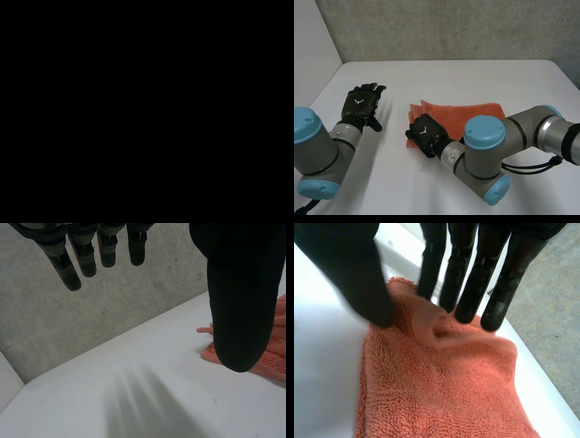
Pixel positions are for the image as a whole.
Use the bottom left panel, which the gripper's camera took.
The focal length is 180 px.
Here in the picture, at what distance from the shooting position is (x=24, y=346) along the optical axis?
599 millimetres

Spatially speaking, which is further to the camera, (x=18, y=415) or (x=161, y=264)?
(x=161, y=264)

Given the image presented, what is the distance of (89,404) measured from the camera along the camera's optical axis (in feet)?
1.045

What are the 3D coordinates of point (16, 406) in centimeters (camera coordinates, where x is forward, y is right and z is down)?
(45.1, -33.1, 19.4)

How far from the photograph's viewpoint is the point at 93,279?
0.618 meters

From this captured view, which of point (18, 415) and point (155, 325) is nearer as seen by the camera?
point (18, 415)

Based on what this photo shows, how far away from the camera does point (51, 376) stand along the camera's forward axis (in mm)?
564

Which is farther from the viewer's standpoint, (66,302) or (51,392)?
(66,302)

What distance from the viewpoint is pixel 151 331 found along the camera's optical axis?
0.561m

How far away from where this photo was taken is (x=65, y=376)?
0.509 metres

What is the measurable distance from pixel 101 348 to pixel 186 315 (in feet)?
1.011

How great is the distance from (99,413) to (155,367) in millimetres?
128

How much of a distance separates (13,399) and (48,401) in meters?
0.199

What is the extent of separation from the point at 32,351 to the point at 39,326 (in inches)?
3.52

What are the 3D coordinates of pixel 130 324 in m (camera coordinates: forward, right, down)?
(0.680, -0.053, -0.031)

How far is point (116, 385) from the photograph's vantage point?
0.342 m

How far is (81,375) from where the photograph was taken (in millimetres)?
464
